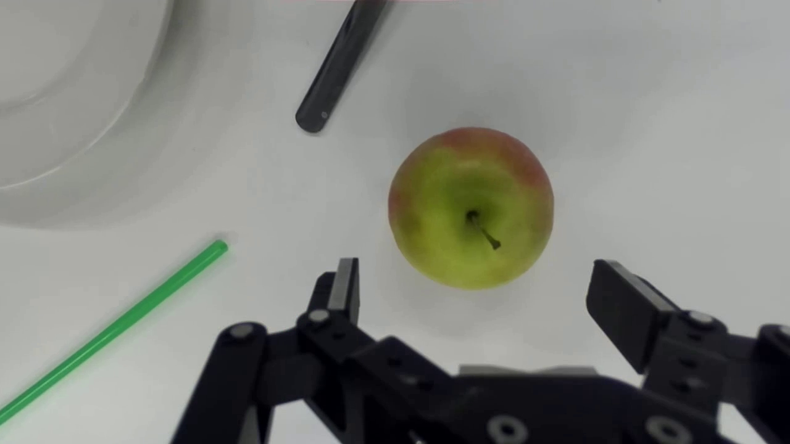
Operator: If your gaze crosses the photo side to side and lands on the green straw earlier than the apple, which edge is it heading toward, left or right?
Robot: Right.
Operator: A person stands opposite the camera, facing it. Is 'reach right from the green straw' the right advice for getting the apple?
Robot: No.
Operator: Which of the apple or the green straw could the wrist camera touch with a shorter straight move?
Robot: The apple.
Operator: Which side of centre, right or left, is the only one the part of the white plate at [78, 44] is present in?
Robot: Left.
